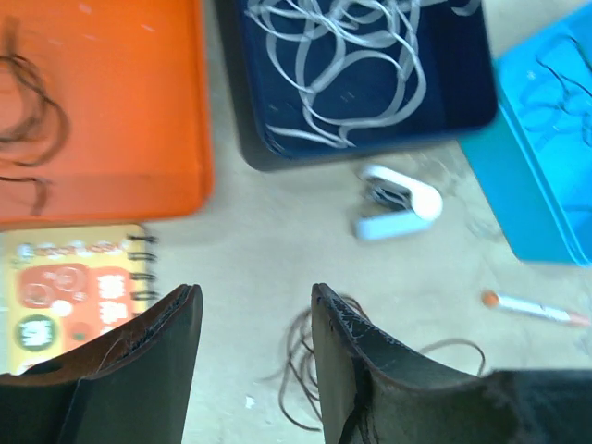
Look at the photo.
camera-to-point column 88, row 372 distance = 2.6 inches.
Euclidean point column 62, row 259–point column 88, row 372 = 7.7 inches.
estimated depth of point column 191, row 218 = 10.7 inches.
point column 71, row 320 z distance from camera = 9.2 inches.
